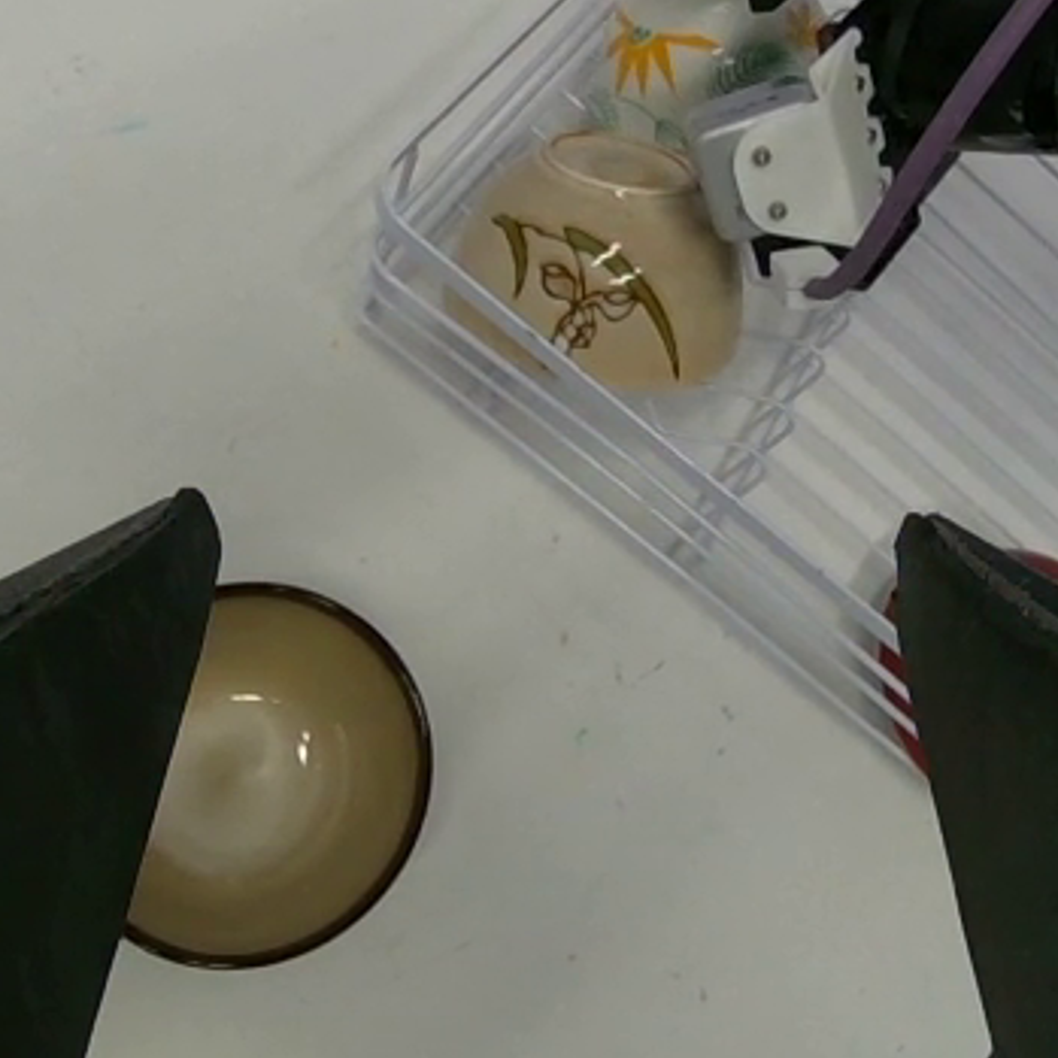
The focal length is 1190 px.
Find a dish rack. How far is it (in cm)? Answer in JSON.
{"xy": [1038, 386], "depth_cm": 65.3}
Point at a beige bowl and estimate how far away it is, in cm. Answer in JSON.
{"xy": [304, 762], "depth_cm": 40.9}
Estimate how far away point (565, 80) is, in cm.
58.8
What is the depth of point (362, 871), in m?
0.37
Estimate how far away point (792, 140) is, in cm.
37.1
